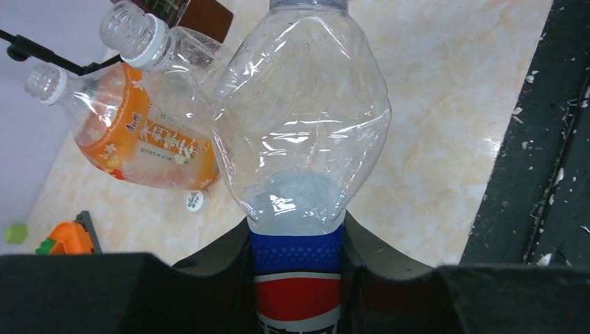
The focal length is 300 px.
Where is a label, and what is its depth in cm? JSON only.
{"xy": [152, 156], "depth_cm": 29.7}
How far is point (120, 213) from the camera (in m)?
0.450
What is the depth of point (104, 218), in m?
0.466
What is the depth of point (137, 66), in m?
0.170
